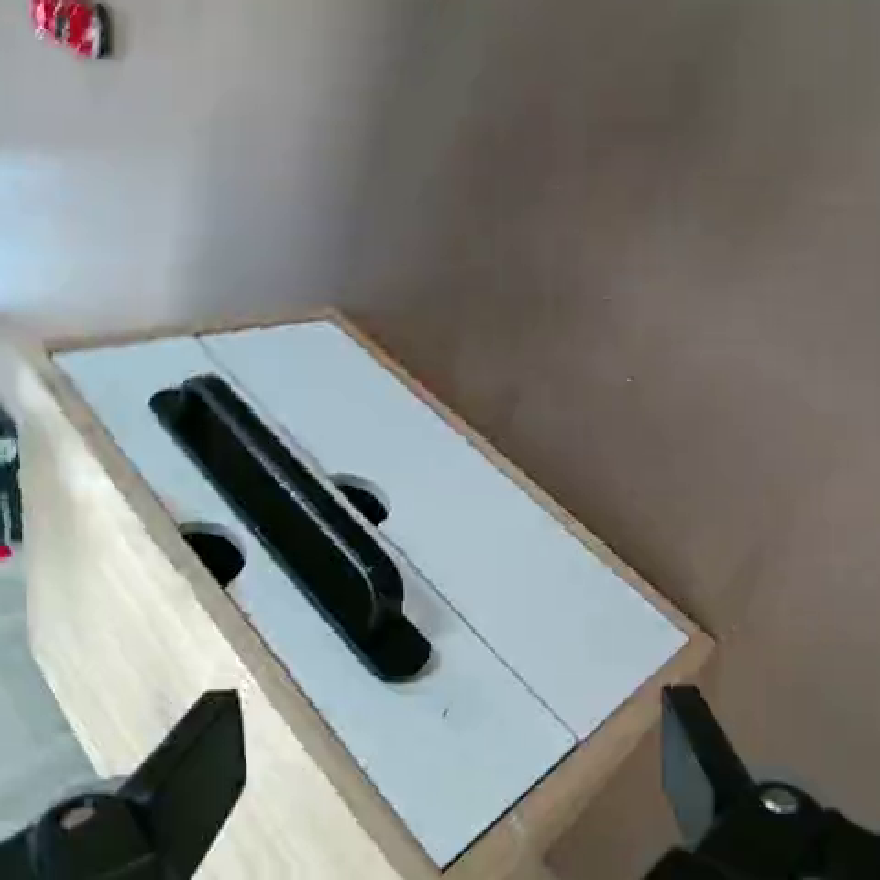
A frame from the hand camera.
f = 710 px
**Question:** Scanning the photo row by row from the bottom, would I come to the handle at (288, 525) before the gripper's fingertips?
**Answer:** No.

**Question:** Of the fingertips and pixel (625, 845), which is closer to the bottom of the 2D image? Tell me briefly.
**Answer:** Pixel (625, 845) is closer to the bottom edge than the fingertips.

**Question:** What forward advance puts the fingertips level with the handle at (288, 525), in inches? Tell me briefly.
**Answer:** 6.3 inches in the pointing direction.

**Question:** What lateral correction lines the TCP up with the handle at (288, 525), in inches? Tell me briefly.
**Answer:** For the handle at (288, 525): 3.3 inches left.

